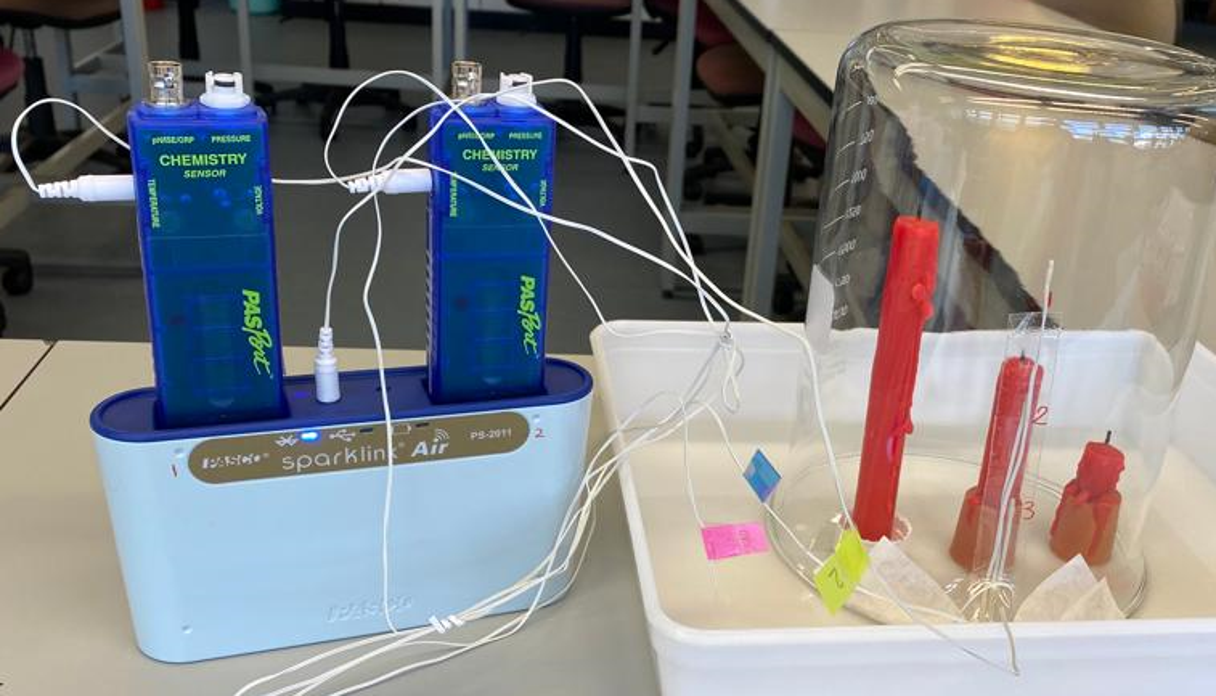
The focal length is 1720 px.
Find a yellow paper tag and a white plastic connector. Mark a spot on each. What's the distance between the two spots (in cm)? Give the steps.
Yellow paper tag: pixel (842, 571), depth ≈ 55.4 cm
White plastic connector: pixel (92, 188), depth ≈ 53.9 cm
Difference across the image ≈ 26.7 cm
Depth difference = 55.4 - 53.9 = 1.5 cm
Total distance = sqrt(difference across the image^2 + depth difference^2) = sqrt(26.7^2 + 1.5^2) = 26.7 cm
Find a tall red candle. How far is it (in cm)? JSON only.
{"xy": [895, 370], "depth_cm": 58.6}
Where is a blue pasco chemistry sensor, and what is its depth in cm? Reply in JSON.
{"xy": [208, 251], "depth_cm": 53.2}
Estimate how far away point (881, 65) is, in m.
0.667
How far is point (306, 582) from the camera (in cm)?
56.1
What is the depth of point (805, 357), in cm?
68.2
